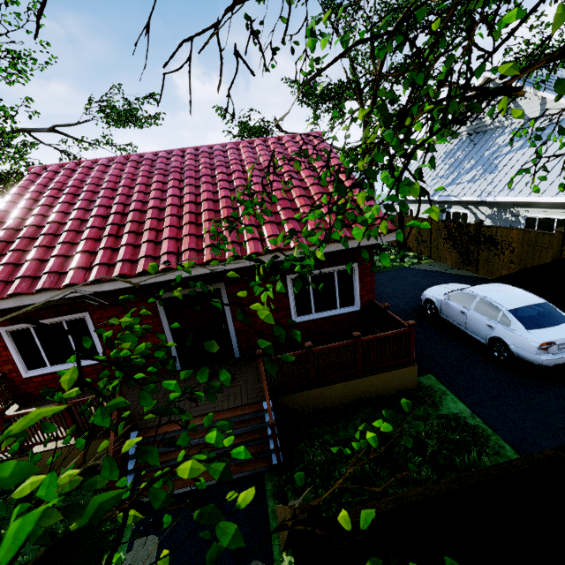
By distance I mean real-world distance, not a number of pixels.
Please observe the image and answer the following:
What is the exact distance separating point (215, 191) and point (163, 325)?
164 inches

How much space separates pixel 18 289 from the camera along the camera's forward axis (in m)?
5.99

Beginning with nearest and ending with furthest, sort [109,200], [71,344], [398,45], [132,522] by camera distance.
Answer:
[132,522]
[398,45]
[71,344]
[109,200]

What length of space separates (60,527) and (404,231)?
19.6 meters

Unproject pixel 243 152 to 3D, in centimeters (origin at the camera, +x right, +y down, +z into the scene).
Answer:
(-140, -465, 1009)

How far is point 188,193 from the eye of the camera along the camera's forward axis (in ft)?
27.2

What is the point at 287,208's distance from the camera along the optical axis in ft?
25.0

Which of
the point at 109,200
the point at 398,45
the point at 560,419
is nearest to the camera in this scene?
the point at 398,45

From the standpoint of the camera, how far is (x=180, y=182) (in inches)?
352

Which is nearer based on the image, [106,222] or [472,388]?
[472,388]

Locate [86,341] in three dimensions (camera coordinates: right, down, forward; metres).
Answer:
(-0.88, 0.27, 1.28)

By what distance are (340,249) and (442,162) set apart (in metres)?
15.9

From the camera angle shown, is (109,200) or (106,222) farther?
(109,200)

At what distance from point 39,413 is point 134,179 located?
1039cm

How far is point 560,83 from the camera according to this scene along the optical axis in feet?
6.61

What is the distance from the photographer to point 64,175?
30.8 feet

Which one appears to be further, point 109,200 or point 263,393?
point 109,200

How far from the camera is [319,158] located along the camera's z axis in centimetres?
317

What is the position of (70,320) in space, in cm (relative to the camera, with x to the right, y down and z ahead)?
(-525, 95, 699)

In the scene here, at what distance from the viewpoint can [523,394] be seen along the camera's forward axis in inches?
249

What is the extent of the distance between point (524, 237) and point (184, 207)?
1236 cm

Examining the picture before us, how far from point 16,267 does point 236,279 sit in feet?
16.6

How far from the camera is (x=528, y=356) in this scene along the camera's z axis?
6.68m
